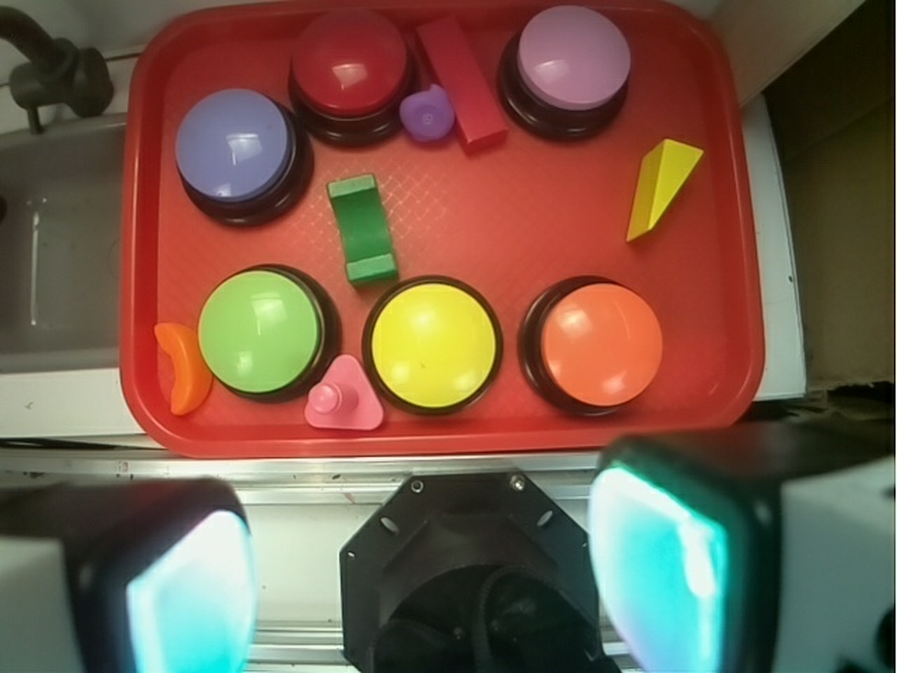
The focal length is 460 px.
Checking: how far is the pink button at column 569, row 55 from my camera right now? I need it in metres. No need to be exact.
0.29
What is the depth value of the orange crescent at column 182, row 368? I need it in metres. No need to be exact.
0.29
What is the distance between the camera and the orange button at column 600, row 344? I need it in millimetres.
270
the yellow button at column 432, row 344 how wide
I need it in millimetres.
82
